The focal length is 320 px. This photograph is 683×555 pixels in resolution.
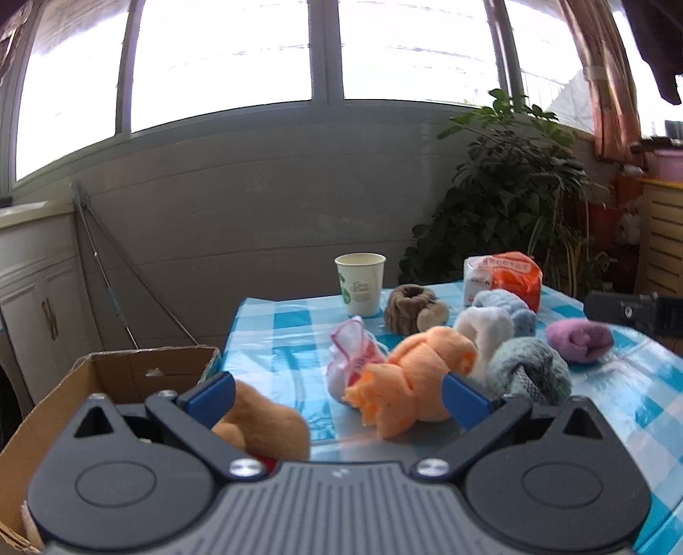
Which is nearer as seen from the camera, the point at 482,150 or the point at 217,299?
the point at 482,150

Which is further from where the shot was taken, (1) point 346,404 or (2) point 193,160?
(2) point 193,160

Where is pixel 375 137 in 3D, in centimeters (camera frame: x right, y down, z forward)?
(11.9, -53.6, 95.1)

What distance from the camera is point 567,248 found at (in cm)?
75.9

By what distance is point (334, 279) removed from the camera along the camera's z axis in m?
1.087

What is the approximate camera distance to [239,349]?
38.4cm

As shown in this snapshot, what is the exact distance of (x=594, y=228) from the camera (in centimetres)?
82.6

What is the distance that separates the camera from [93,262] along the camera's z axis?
3.139 feet

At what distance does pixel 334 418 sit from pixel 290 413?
0.278ft

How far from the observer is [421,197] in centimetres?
101.7

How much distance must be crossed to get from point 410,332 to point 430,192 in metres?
0.774

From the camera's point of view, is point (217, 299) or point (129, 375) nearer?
point (129, 375)

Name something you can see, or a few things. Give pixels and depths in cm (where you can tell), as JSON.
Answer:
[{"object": "desk", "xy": [618, 409]}, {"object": "purple sock roll", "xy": [580, 341], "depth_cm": 28.1}, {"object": "cardboard box", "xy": [128, 375], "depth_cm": 36.9}, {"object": "brown soft toy", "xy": [264, 422], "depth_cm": 16.4}, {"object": "fuzzy gray-green ball", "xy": [529, 371], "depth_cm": 21.9}, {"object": "orange sock roll", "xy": [410, 384], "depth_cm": 22.7}]

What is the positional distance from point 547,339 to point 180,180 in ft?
3.586

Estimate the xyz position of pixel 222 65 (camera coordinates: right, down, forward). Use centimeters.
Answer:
(-41.2, -82.5, 84.0)

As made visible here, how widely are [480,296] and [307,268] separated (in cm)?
75.5

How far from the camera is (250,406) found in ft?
0.544

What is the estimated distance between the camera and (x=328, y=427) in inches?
9.74
